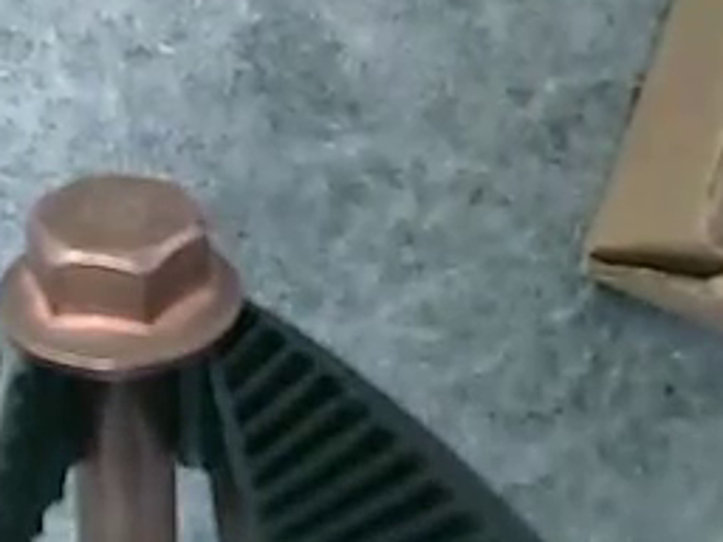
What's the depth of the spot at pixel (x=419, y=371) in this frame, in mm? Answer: 183 millimeters.
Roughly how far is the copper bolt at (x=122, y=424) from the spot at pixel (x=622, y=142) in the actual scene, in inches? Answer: 3.9 inches.
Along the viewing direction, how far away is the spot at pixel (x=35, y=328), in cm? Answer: 10.9 centimeters.
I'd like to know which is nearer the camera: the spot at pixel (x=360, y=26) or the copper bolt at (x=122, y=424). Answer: The copper bolt at (x=122, y=424).
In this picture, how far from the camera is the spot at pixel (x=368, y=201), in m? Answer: 0.181 meters.
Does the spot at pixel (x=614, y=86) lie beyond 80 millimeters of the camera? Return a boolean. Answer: True
